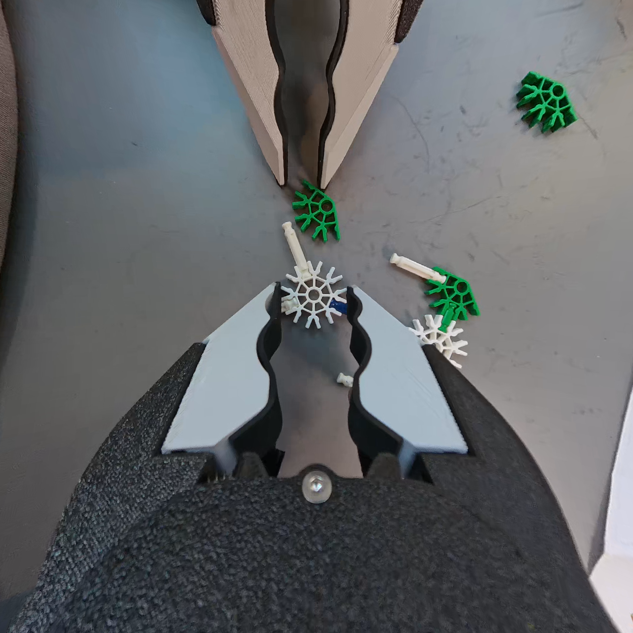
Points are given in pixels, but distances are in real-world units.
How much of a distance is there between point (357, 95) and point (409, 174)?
58mm

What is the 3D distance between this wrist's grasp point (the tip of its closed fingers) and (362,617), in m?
0.13

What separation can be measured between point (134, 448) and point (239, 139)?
159 mm

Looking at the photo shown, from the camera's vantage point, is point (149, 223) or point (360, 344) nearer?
point (360, 344)

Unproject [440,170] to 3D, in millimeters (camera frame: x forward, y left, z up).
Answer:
(155, -72, 85)

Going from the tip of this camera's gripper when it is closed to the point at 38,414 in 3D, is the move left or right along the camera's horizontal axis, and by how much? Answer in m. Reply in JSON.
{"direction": "left", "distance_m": 0.160}

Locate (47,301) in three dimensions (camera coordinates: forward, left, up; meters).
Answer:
(0.151, 0.153, 0.008)

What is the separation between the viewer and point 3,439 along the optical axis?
15.2 centimetres

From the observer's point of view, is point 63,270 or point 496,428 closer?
point 496,428

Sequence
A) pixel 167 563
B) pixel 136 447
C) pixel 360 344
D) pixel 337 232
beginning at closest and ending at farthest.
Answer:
pixel 167 563 → pixel 136 447 → pixel 360 344 → pixel 337 232

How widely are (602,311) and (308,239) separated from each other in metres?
0.18

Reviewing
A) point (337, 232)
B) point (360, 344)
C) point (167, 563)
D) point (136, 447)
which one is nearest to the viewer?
point (167, 563)

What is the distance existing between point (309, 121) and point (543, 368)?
0.20 m

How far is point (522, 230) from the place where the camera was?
0.516ft

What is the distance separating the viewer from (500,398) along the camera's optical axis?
0.16 metres

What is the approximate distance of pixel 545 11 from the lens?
6.03 inches

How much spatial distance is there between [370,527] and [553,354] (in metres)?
0.17

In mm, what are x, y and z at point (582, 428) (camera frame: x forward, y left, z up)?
(162, -162, -68)

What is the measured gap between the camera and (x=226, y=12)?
0.09 meters

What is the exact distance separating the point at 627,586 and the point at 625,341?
15.3cm

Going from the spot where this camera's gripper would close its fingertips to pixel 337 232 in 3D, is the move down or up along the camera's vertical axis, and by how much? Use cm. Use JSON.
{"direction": "up", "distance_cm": 3.3}

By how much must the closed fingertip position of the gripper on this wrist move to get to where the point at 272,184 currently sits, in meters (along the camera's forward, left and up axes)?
(0.000, 0.025, 0.061)

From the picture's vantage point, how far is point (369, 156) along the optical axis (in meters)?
0.15

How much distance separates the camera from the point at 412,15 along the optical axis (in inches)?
3.70

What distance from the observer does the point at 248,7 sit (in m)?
0.09

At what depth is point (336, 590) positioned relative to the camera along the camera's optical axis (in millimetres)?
40

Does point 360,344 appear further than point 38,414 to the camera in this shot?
No
